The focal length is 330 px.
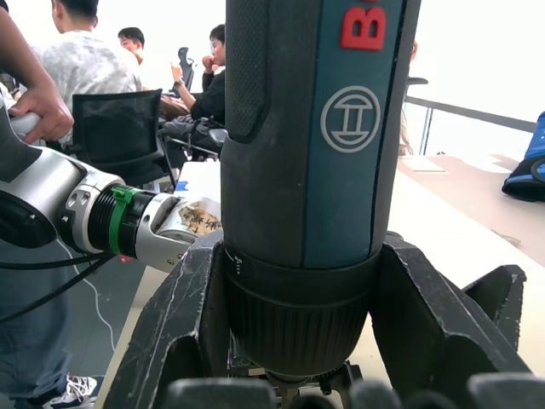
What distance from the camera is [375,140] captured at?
0.207 feet

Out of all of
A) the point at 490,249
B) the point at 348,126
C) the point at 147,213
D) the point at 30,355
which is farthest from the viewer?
the point at 30,355

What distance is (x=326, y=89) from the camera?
5.8 cm

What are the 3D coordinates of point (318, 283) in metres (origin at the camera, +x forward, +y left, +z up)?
(0.069, -0.009, -0.016)

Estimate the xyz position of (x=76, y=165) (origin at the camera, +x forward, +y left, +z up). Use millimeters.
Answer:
(283, 169, 32)

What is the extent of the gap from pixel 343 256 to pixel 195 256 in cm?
3.2

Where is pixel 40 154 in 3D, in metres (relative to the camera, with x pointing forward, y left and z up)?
(0.272, 0.192, 0.040)

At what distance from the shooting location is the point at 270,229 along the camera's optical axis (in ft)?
0.220

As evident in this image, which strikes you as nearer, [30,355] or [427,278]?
[427,278]

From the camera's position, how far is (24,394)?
79.8 cm

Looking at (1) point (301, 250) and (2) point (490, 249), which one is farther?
(2) point (490, 249)

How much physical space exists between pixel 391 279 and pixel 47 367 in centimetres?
100.7

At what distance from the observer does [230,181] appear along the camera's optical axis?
7.1 centimetres

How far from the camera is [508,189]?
0.498 metres

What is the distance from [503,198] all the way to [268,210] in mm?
549

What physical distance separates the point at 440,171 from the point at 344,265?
613 mm

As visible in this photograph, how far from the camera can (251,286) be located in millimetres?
74

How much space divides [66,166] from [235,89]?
271 mm

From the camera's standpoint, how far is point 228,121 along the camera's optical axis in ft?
0.225

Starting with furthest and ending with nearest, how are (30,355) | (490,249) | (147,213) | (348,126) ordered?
1. (30,355)
2. (490,249)
3. (147,213)
4. (348,126)

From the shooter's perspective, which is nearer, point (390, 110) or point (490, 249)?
point (390, 110)

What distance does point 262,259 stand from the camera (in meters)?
0.070
